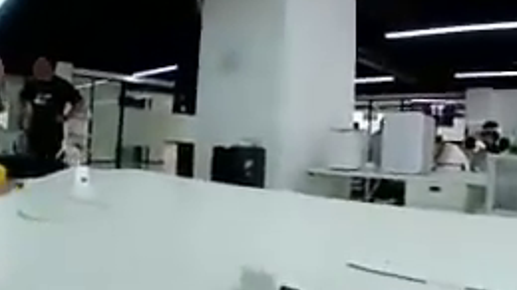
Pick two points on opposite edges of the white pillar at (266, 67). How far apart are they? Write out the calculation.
Actual size ≈ 140.1 cm
Edges: (199, 64), (351, 71)
Size in the image = sqrt((351 - 199)^2 + (71 - 64)^2) = 152 px
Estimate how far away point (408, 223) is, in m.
0.89
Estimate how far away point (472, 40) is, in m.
5.10
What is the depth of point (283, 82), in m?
3.20
